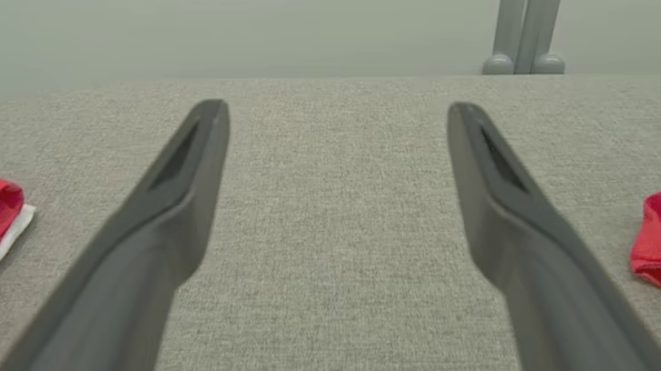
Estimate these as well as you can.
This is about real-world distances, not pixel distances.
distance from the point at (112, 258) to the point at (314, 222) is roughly 205 millimeters
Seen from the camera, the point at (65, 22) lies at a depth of 666 millimeters.
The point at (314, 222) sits 275 millimeters from the camera.
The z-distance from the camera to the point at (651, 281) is 241 millimeters.
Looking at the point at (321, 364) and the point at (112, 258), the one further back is the point at (321, 364).
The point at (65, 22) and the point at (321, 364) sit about 624 millimeters from each other.
